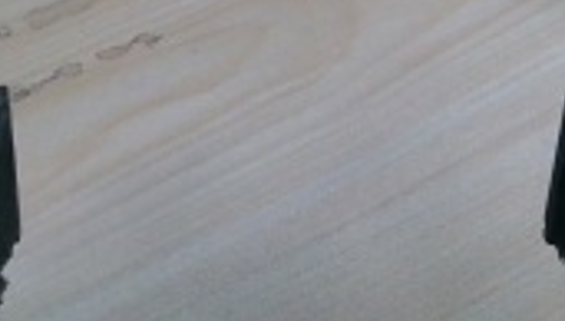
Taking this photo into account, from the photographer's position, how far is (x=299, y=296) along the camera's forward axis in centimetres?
16.9

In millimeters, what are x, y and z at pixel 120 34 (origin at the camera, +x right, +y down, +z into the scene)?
(-48, -37, 208)

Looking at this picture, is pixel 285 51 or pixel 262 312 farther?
pixel 285 51

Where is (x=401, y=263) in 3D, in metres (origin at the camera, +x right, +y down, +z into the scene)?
(0.027, 0.023, 0.171)

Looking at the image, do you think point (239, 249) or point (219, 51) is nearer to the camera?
point (239, 249)

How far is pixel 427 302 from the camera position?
16.7 centimetres

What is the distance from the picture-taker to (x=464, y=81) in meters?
0.19

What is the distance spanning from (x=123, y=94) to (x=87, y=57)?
1.8 cm

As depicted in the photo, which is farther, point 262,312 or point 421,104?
point 421,104

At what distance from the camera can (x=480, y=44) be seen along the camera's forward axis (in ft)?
0.65

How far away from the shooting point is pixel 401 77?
0.20 meters

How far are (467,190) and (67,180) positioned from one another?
3.97 inches

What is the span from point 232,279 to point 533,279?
68 mm

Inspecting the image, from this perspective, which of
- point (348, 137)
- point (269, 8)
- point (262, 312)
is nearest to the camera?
point (262, 312)

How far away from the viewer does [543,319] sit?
0.540 ft

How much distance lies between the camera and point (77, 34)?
0.684 feet

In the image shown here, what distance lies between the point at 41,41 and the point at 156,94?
0.140ft

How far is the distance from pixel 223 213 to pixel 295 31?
0.06m

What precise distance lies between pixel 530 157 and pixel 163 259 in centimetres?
9.3

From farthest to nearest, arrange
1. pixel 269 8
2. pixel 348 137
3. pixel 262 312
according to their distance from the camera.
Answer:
pixel 269 8 > pixel 348 137 > pixel 262 312

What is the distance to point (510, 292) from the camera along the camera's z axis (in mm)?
167

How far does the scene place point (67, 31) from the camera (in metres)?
0.21

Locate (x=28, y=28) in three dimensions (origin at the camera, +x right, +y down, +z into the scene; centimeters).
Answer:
(-7.8, -4.0, 21.1)
